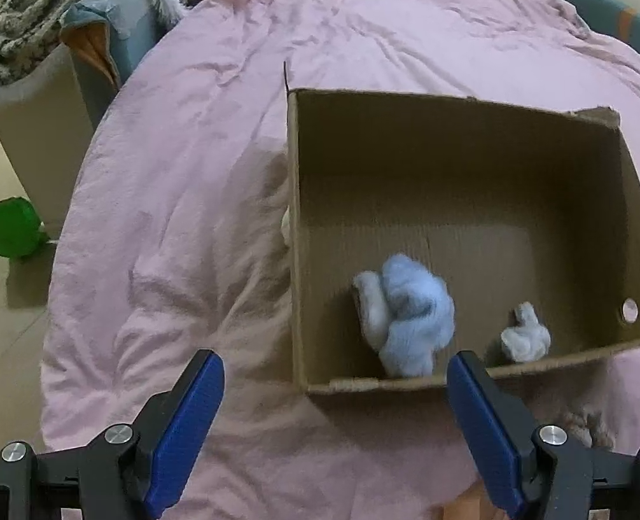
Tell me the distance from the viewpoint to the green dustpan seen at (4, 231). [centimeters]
I'd estimate 83.0 cm.
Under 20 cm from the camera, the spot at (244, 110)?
No.
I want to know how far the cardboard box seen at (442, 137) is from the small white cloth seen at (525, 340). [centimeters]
It's about 16.6 cm.
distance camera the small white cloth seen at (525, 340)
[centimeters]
Estimated at 25.2 cm.
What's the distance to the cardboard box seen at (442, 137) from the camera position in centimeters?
28.3 cm.
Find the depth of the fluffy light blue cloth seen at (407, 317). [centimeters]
Looks like 23.3 cm.
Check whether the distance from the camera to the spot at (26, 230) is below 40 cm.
No.
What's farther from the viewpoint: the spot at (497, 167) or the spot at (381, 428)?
The spot at (497, 167) is the more distant one.
